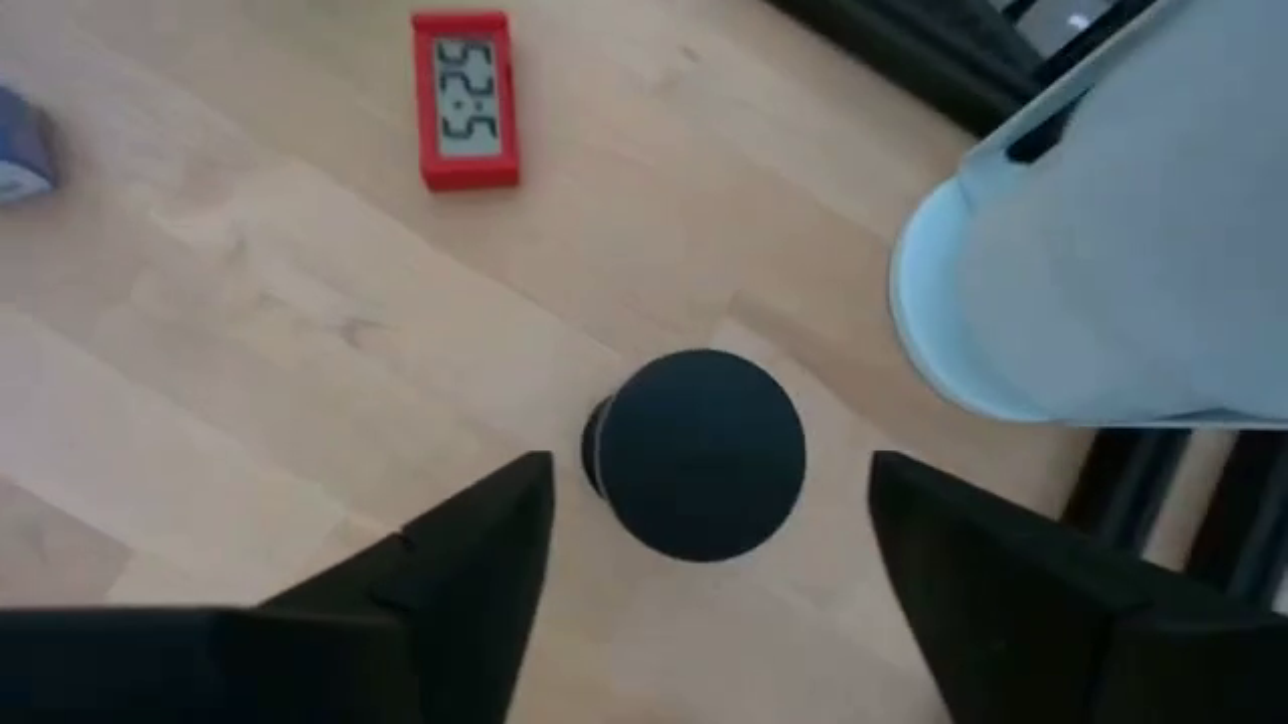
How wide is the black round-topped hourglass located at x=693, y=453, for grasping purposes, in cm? 4.3 centimetres
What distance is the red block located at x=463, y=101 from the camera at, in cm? 23.1 centimetres
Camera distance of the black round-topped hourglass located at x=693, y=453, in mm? 132 millimetres
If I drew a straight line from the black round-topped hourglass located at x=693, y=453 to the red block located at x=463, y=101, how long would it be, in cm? 16.6 centimetres
